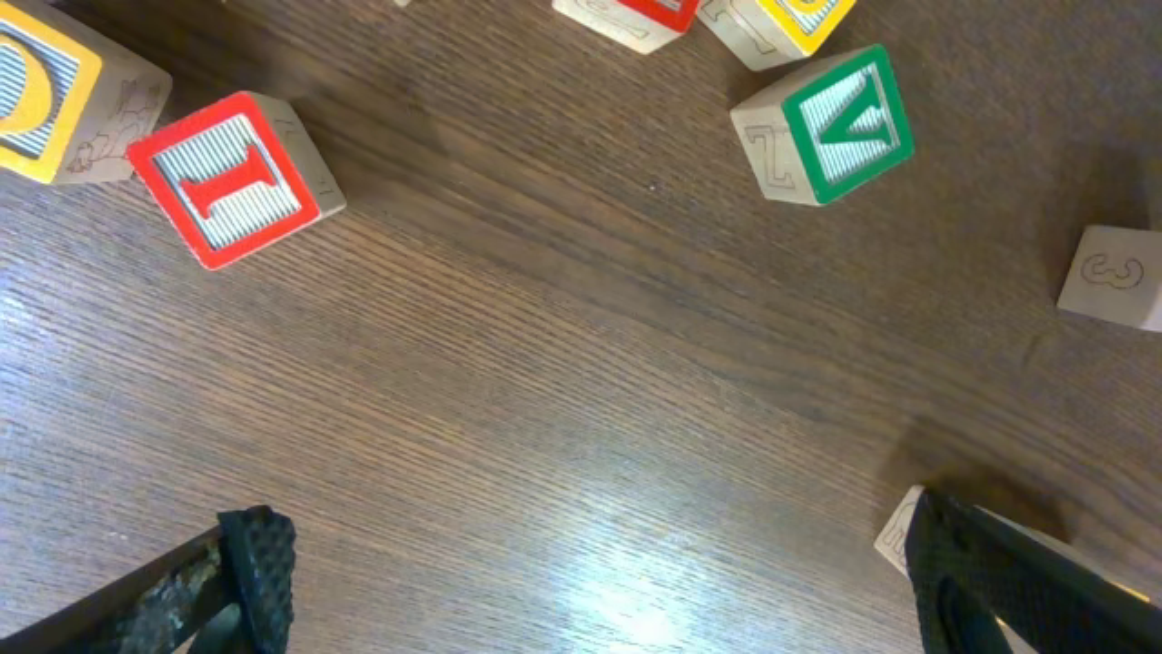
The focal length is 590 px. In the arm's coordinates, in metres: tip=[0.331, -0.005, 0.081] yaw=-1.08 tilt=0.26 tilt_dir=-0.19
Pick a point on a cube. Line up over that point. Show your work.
Cube: at (821, 126)
Spot straight below the gripper: (528, 362)
Offset right in the picture ≈ 0.072 m
Offset up in the picture ≈ 0.069 m
Picture right, in the arm's axes = (cos(yaw), sin(yaw)) = (cos(-1.08), sin(-1.08)) = (0.471, -0.882)
Picture up, in the arm's axes = (-sin(yaw), cos(yaw)) = (0.882, 0.471)
Move = offset right · picture right + offset up · picture up = 0.072 · (0.471, -0.882) + 0.069 · (0.882, 0.471) = (0.095, -0.031) m
New position = tip + move = (0.331, -0.005) + (0.095, -0.031) = (0.426, -0.036) m
Length of the move = √(0.095² + (-0.031)²) = 0.100 m
Already lined up (within 0.02 m)? 0.100 ≥ 0.02, so no
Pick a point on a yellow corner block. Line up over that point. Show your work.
Yellow corner block: at (33, 42)
Spot straight below the gripper: (528, 362)
Offset right in the picture ≈ -0.098 m
Offset up in the picture ≈ 0.081 m
Picture right, in the arm's axes = (cos(yaw), sin(yaw)) = (cos(-1.08), sin(-1.08)) = (0.471, -0.882)
Picture up, in the arm's axes = (-sin(yaw), cos(yaw)) = (0.882, 0.471)
Move = offset right · picture right + offset up · picture up = -0.098 · (0.471, -0.882) + 0.081 · (0.882, 0.471) = (0.025, 0.125) m
New position = tip + move = (0.331, -0.005) + (0.025, 0.125) = (0.356, 0.120) m
Length of the move = √(0.025² + 0.125²) = 0.127 m
Already lined up (within 0.02 m)? 0.127 ≥ 0.02, so no
